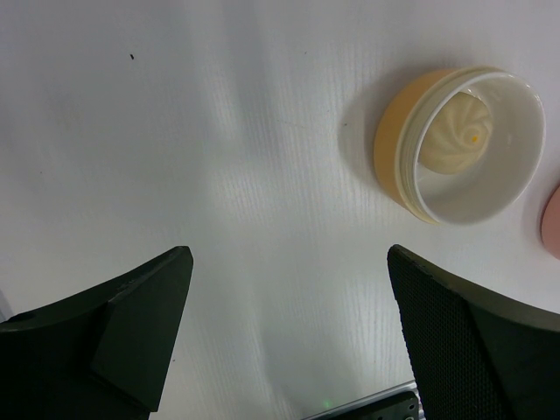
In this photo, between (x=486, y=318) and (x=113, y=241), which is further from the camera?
(x=113, y=241)

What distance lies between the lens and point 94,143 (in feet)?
0.718

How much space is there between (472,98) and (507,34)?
8.5cm

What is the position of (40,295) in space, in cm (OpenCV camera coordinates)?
(-17.6, 6.1, 24.4)

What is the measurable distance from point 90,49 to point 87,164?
0.229 feet

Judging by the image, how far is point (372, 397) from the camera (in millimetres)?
380

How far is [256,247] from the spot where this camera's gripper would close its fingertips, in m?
0.129

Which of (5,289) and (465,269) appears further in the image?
(465,269)

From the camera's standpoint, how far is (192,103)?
0.741ft

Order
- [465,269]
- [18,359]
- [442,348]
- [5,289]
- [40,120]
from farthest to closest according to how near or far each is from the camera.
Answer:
1. [465,269]
2. [5,289]
3. [40,120]
4. [442,348]
5. [18,359]

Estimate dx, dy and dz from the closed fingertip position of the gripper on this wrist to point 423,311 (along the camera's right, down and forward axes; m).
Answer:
(0.044, 0.014, -0.039)

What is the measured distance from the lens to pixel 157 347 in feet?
0.371

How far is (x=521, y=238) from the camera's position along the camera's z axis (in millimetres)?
352

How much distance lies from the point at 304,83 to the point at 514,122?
15.8 cm

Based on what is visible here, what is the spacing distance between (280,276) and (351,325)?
0.098 metres

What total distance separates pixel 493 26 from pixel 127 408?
0.331m

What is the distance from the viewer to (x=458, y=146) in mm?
233

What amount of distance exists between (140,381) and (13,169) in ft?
0.608

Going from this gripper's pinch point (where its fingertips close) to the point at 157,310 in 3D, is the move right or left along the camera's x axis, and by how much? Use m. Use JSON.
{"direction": "left", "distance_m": 0.043}

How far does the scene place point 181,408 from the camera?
0.315m

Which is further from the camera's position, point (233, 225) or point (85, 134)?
point (233, 225)

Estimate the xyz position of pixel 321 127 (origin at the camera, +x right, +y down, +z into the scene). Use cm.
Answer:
(2.8, -6.2, 25.4)

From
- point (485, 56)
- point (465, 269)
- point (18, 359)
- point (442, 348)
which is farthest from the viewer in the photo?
point (465, 269)

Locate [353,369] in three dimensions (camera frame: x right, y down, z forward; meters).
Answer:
(0.072, 0.166, 0.355)

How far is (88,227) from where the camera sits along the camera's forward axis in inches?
9.30

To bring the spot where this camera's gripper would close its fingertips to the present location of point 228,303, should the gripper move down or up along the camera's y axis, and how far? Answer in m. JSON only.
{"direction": "down", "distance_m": 0.059}

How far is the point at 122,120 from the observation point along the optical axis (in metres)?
0.218
